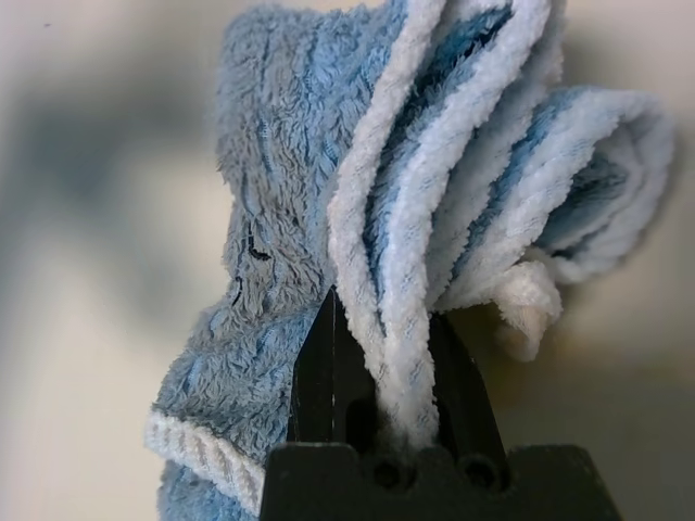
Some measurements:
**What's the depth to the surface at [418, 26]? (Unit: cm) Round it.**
Looks like 9 cm.

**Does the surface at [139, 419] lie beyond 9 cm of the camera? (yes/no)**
Yes

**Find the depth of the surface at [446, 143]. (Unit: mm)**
The depth is 85 mm.

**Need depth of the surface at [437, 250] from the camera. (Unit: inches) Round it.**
It's about 4 in away.

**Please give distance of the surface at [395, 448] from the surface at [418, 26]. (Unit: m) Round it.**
Approximately 0.08 m.

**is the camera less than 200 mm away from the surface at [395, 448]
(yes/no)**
Yes

